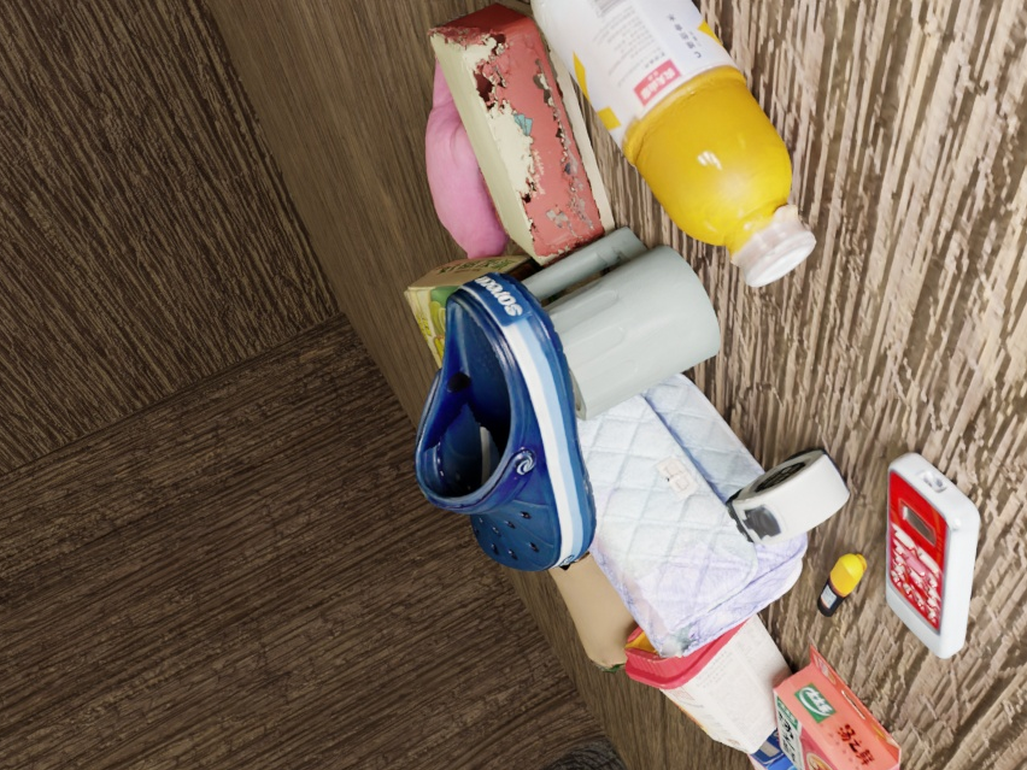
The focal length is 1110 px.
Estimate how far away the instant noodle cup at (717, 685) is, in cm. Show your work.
Edge pixels: (625, 670), (789, 670)
Real size across the view ≈ 14.4 cm
Size in pixels = 789 - 625 = 164 px
Distance = focal length × real size / size in pixels = 1110 × 14.4 / 164 = 97.5 cm
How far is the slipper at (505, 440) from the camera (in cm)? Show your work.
Edge pixels: (468, 281), (521, 570)
Real size across the view ≈ 18.5 cm
Size in pixels = √((521 - 468)² + (570 - 281)²) = 294 px
Distance = focal length × real size / size in pixels = 1110 × 18.5 / 294 = 69.8 cm
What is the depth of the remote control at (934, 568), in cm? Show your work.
Edge pixels: (936, 468), (930, 651)
Real size across the view ≈ 9.8 cm
Size in pixels = √((936 - 930)² + (651 - 468)²) = 183 px
Distance = focal length × real size / size in pixels = 1110 × 9.8 / 183 = 59.4 cm
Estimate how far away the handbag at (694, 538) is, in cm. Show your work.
Edge pixels: (610, 409), (745, 621)
Real size across the view ≈ 17.9 cm
Size in pixels = √((745 - 610)² + (621 - 409)²) = 251 px
Distance = focal length × real size / size in pixels = 1110 × 17.9 / 251 = 79.2 cm
